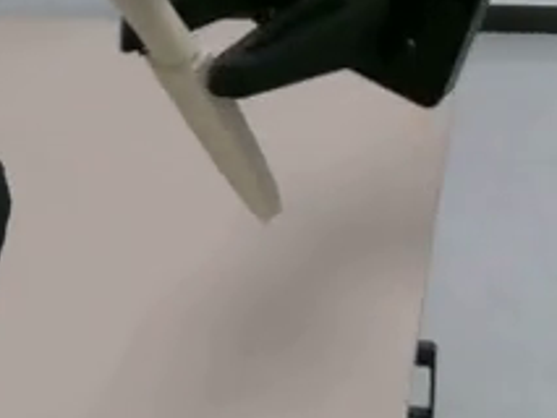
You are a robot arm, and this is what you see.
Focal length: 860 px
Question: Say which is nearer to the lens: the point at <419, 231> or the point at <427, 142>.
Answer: the point at <419, 231>

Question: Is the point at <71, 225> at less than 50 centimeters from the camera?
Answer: no

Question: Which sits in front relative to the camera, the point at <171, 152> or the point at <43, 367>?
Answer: the point at <43, 367>

